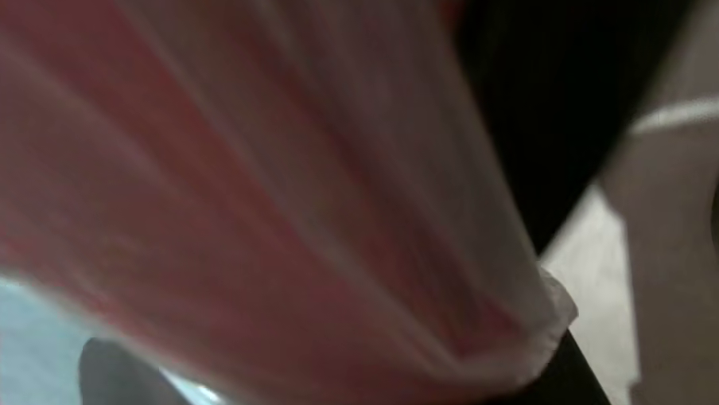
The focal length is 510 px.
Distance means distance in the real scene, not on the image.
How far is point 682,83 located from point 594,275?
0.487 ft

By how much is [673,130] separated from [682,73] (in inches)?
1.36

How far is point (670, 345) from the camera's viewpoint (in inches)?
14.85

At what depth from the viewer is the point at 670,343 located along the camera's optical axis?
1.229 ft

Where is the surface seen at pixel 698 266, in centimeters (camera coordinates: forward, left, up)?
(32.1, -22.9, -4.3)

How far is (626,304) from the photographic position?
1.168ft

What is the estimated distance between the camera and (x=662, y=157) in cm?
27.4

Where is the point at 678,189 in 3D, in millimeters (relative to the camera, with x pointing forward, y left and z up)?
(287, -190, 8)

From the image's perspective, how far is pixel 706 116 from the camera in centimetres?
25.4

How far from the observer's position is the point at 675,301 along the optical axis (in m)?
0.347

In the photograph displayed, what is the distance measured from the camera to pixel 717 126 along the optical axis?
256 millimetres

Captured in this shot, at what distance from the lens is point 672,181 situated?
11.16 inches

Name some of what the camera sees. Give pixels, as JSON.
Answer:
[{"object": "pink band", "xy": [301, 231]}]
